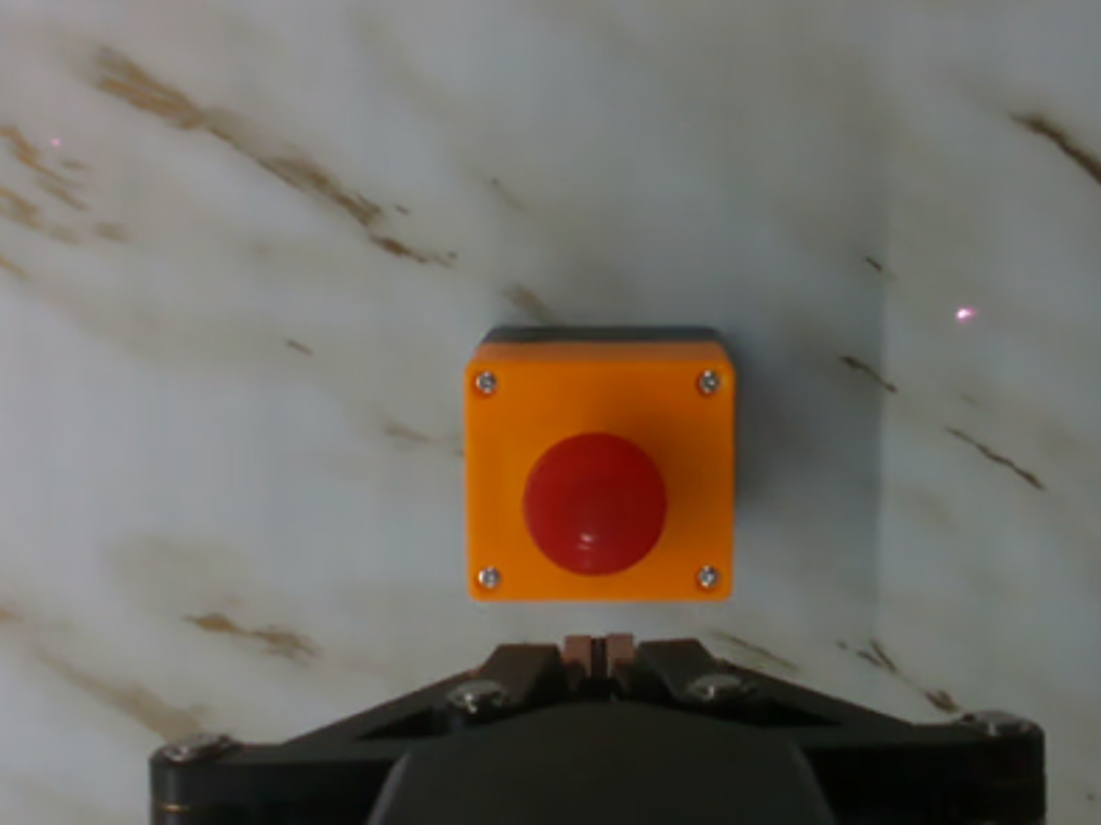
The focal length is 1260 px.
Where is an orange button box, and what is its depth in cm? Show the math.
Position in the image: (600, 469)
Edge pixels: (466, 465), (734, 465)
Size in the image = 734 − 466 = 268 px
Actual size ≈ 7.7 cm
Depth = focal length × actual size / size in the image = 1260 × 7.7 / 268 = 36.2 cm
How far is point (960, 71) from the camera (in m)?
0.41
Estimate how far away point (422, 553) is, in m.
0.43
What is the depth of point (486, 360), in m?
0.36
